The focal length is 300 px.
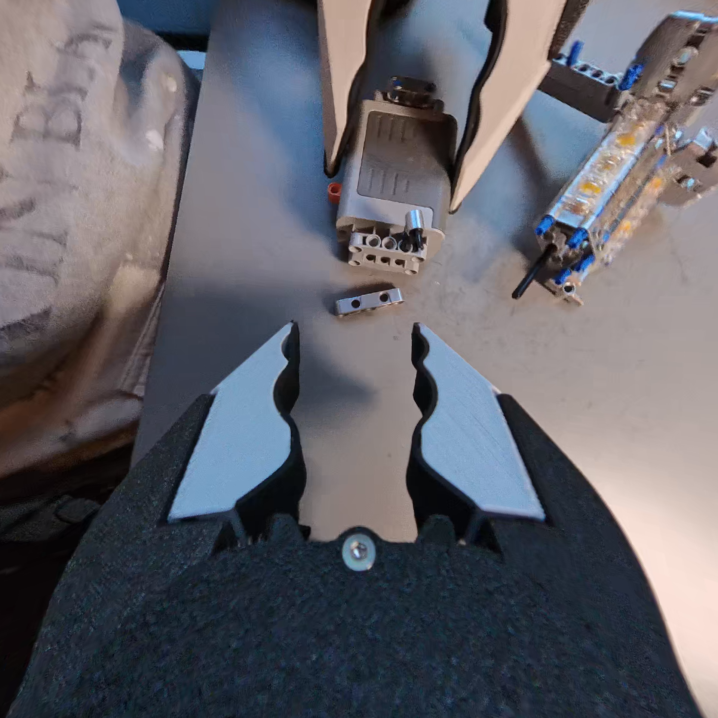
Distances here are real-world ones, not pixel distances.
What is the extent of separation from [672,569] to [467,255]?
20.7cm

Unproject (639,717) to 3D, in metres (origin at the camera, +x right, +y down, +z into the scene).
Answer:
(0.034, 0.044, 0.037)

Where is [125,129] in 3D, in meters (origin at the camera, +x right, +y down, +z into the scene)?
(-0.119, -0.117, 0.154)

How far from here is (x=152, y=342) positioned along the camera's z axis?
17.5 cm

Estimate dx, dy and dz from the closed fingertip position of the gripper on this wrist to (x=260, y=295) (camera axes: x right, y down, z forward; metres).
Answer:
(-0.056, -0.022, 0.019)

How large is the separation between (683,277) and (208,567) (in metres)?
0.275

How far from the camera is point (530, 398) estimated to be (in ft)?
0.565

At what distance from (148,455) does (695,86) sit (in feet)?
0.864

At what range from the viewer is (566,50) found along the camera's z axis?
200 mm

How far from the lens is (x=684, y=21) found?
0.127 metres

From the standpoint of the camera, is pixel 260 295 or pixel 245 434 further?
pixel 260 295

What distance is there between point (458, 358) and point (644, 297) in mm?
159

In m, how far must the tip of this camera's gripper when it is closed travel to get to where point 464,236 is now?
0.092

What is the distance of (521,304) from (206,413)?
17.4 cm

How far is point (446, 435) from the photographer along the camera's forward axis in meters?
0.079

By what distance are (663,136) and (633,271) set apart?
6.9 centimetres

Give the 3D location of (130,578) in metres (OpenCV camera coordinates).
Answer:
(-0.039, 0.038, 0.052)

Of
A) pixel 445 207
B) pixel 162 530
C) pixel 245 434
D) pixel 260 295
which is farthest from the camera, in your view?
pixel 260 295

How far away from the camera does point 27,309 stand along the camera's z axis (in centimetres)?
12.8

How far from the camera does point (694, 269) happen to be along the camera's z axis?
18.6 cm

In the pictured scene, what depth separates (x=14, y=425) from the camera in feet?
0.524

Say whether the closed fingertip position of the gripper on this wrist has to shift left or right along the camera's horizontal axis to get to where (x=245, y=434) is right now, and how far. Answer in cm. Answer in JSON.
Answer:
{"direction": "left", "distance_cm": 3.0}

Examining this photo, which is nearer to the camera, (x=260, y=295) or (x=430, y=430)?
(x=430, y=430)

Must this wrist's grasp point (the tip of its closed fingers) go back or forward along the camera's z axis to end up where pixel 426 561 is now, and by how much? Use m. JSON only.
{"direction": "back", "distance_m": 0.102}

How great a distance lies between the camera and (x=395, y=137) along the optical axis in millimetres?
151

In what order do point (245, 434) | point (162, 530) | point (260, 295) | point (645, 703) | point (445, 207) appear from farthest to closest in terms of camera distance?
point (260, 295), point (445, 207), point (245, 434), point (162, 530), point (645, 703)

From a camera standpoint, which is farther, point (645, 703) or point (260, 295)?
point (260, 295)
